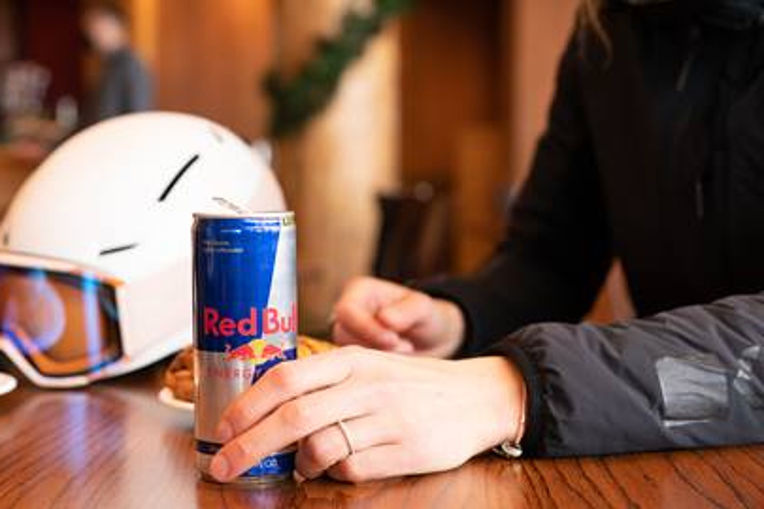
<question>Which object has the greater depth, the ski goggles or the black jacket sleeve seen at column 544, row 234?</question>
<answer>black jacket sleeve</answer>
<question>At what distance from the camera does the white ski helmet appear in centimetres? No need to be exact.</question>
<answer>137</answer>
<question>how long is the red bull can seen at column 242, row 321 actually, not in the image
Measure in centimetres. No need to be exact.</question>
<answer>14</answer>
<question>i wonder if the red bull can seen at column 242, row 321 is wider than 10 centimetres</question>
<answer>no</answer>
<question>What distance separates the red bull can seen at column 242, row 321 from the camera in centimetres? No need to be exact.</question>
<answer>105</answer>
